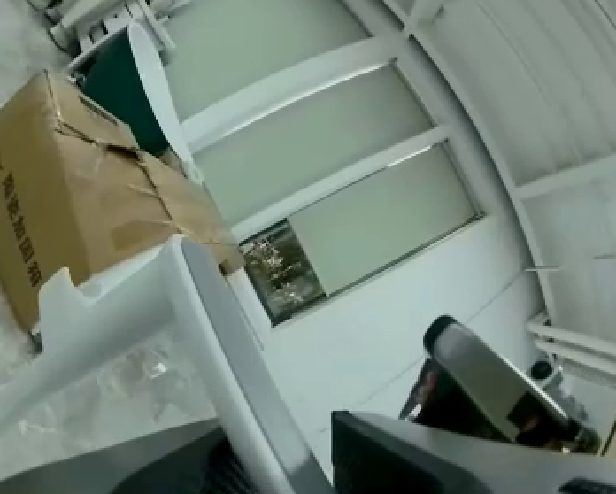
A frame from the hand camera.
The segment joining the surface at 335,163 and the surface at 169,105 has a length of 1.39 m.
In camera coordinates, the surface at 169,105 has a depth of 1.84 m.
Relative to the camera, the surface at 475,66 sits at a depth of 1.85 m.
The camera is separated from the surface at 335,218 by 2.13 m.
In camera coordinates, the surface at 333,160 has a depth of 2.14 m.
